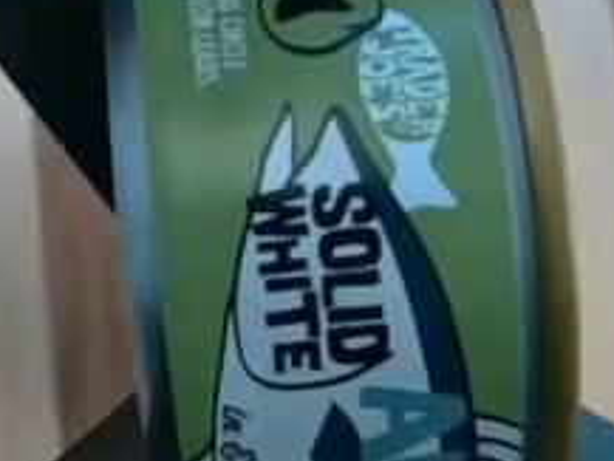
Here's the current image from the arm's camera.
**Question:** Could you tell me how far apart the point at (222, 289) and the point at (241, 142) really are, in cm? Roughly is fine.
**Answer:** Best guess: 1 centimetre.

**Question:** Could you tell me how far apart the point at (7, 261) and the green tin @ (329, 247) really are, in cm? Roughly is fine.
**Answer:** Best guess: 11 centimetres.

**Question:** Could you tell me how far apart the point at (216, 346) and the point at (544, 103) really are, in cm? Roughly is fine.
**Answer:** Best guess: 3 centimetres.

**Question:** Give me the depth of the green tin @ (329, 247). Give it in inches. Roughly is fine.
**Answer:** The depth is 3 inches.

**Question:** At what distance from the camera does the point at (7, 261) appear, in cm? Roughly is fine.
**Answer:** About 16 centimetres.

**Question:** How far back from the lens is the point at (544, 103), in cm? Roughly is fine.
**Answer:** I'd estimate 7 centimetres.

